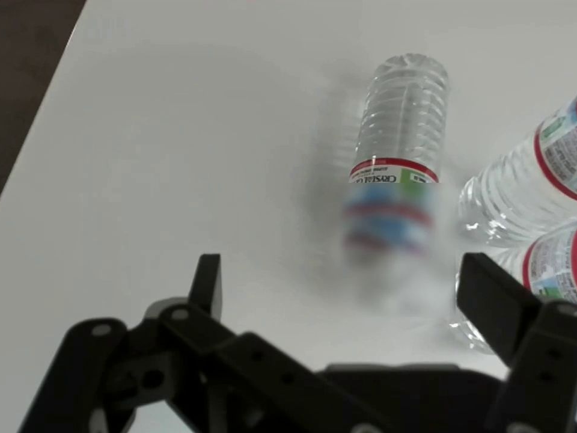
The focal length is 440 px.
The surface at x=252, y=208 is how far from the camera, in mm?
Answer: Estimated at 347 mm.
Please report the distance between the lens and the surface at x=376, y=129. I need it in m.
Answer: Looks like 0.324 m.
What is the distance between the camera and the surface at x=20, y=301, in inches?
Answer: 11.6 in or so.
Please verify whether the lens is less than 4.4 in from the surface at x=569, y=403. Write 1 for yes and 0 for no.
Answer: 1
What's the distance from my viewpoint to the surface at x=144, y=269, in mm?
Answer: 317 mm from the camera.
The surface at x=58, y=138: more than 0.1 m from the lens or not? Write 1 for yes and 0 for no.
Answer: 1
